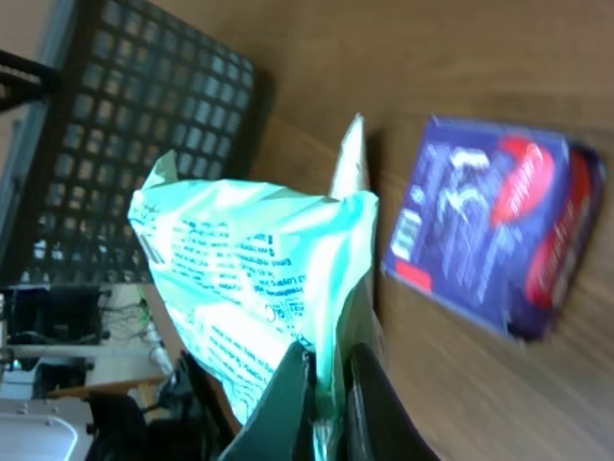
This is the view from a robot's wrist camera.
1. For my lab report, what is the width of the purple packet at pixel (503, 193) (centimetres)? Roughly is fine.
about 12 centimetres
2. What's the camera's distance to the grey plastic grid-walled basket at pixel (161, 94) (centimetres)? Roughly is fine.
about 58 centimetres
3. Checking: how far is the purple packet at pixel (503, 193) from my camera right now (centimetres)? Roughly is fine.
about 29 centimetres
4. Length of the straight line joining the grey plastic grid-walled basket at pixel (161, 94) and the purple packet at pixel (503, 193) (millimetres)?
about 440 millimetres
